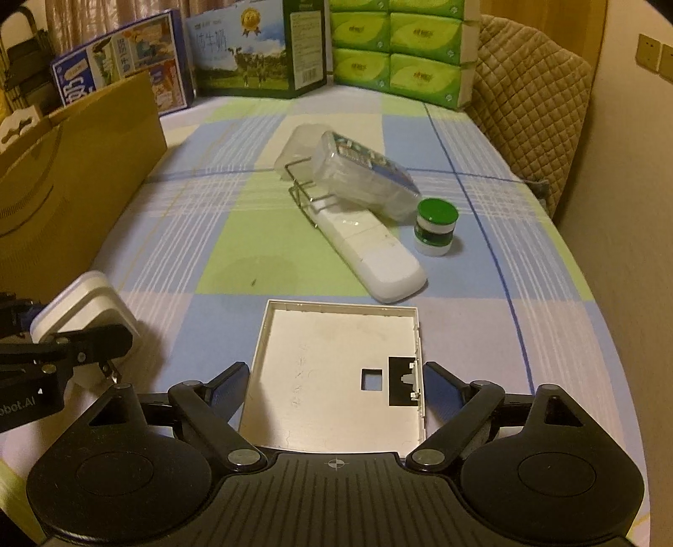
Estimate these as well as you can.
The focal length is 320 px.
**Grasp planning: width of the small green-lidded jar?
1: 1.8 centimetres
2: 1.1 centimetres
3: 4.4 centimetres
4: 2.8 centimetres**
4

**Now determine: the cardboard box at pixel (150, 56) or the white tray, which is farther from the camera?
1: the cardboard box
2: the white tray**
1

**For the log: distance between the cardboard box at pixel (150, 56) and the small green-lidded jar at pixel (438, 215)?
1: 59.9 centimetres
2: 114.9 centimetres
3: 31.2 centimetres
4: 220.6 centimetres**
1

